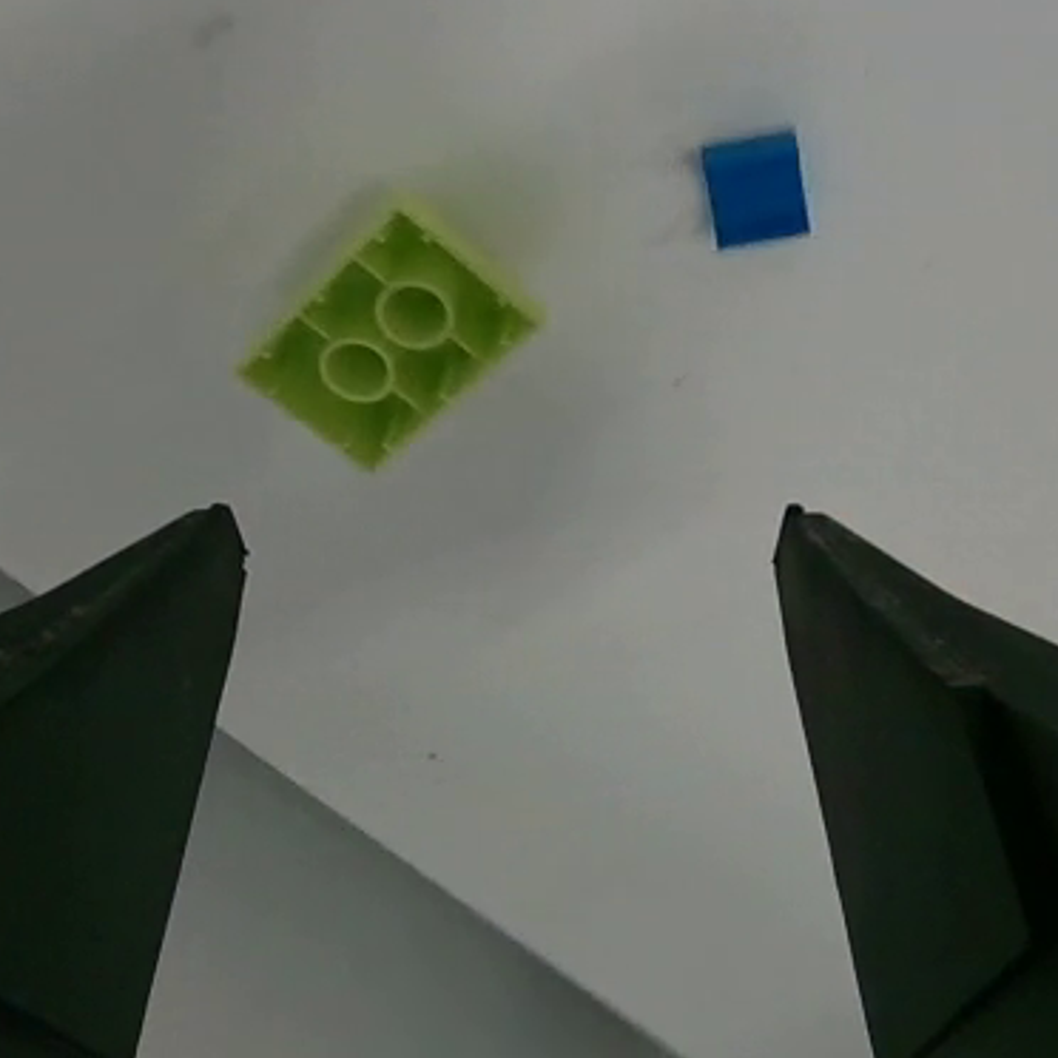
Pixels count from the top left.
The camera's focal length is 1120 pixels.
After mirroring the image left-to-right, is the tiny blue tile located at (755, 186) on the right or left side?
A. right
B. left
B
To wedge a folded napkin into the gap between the tiny blue tile located at (755, 186) and the lime brick located at (391, 337), which side of the tiny blue tile located at (755, 186) should it go against, from the camera's view: left or right?
A. left
B. right
A
